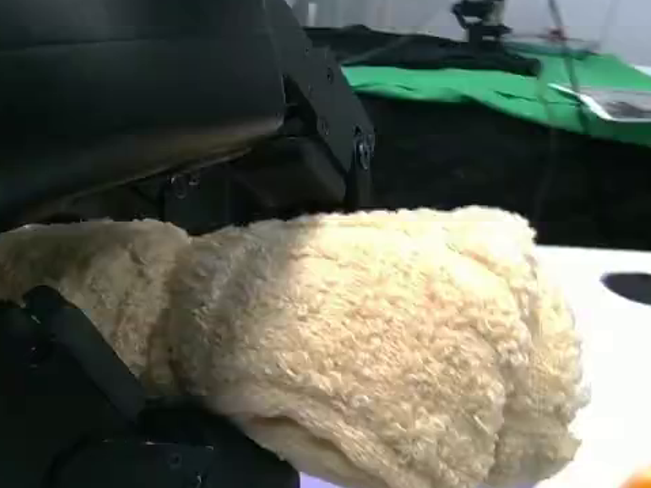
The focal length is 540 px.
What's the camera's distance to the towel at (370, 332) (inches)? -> About 3.7 inches.
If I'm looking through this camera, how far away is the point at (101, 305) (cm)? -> Estimated at 9.6 centimeters.
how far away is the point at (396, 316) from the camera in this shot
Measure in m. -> The point at (396, 316) sits about 0.096 meters away.
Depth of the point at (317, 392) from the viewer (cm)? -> Estimated at 9.1 centimeters.
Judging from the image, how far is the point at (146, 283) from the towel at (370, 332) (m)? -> I get 0.043 meters.
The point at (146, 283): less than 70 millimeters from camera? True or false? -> false
